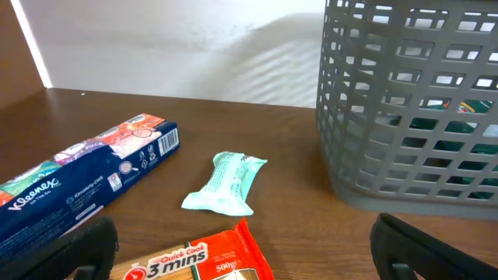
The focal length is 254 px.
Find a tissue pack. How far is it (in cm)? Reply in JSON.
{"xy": [85, 183], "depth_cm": 28.8}
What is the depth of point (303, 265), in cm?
26.3
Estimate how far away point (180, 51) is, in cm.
56.2
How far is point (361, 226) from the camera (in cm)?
31.2
